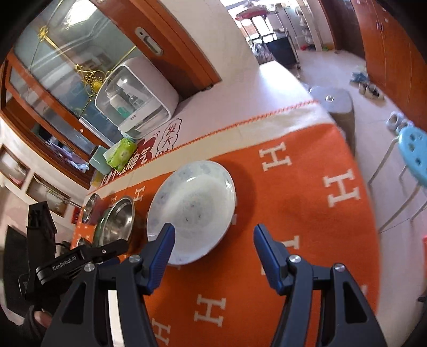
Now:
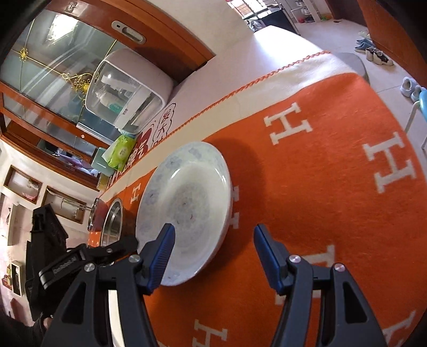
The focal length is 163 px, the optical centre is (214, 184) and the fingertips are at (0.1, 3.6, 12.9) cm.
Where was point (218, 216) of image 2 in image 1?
[222, 216]
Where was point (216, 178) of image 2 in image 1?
[222, 189]
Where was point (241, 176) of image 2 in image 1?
[238, 189]
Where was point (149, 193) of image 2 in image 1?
[160, 195]
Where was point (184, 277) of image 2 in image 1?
[189, 259]
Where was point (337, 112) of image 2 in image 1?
[311, 153]
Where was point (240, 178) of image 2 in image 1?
[238, 191]
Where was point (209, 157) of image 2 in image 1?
[217, 173]
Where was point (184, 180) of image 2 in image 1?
[194, 188]
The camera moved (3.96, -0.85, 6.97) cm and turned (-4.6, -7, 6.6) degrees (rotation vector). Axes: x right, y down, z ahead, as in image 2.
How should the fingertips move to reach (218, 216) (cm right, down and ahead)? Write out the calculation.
Same point in image 1: (222, 216)
Lens distortion: small
With the camera's turn undone = (222, 216) rotated by (4.6, 7, -6.6) degrees = (245, 201)
Shift in x = 245 - 218 = 27 px
Pixels from centre = 245 - 214 = 31 px
Depth = (focal length * move right - pixels from centre * move ahead) / shift = (163 * 3.96 - 31 * 6.97) / 27 = (645.48 - 216.07) / 27 = 429.41 / 27 = 15.9 cm
Right of the camera = (x - centre x) * depth / focal length = (218 - 214) * 15.9 / 163 = 0.4 cm
Down from the camera = (y - centre y) * depth / focal length = (216 - 184) * 15.9 / 163 = 3.1 cm
Offset = (right, down, depth) - fingertips = (0.4, 3.1, 15.9) - (0.1, 3.6, 12.9) = (0.3, -0.5, 3.0) cm
Is that point where the fingertips would close? no
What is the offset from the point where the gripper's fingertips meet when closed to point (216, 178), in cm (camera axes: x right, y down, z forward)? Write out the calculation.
Same point in image 1: (222, 189)
Lens distortion: small
With the camera's turn undone = (222, 189) rotated by (4.6, 7, -6.6) degrees = (242, 174)
Shift in x = 242 - 216 = 26 px
Pixels from centre = 242 - 214 = 28 px
Depth = (focal length * move right - pixels from centre * move ahead) / shift = (163 * 3.96 - 28 * 6.97) / 26 = (645.48 - 195.16) / 26 = 450.32 / 26 = 17.3 cm
Right of the camera = (x - centre x) * depth / focal length = (216 - 214) * 17.3 / 163 = 0.2 cm
Down from the camera = (y - centre y) * depth / focal length = (178 - 184) * 17.3 / 163 = -0.6 cm
Offset = (right, down, depth) - fingertips = (0.2, -0.6, 17.3) - (0.1, 3.6, 12.9) = (0.1, -4.2, 4.4) cm
Is that point where the fingertips would close? no
